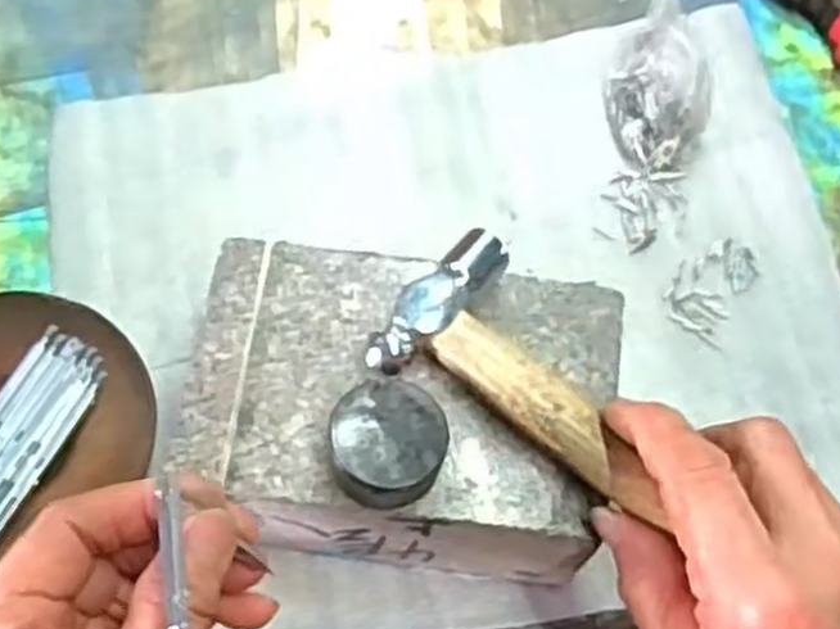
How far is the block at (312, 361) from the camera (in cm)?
37.3
